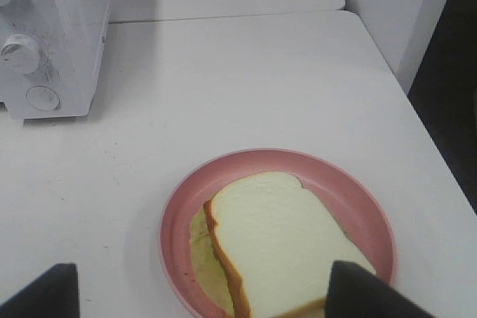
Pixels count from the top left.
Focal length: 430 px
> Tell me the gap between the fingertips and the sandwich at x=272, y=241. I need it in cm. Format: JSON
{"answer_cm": 24.2}
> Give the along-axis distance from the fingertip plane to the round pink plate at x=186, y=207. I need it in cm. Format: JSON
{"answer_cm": 29.0}
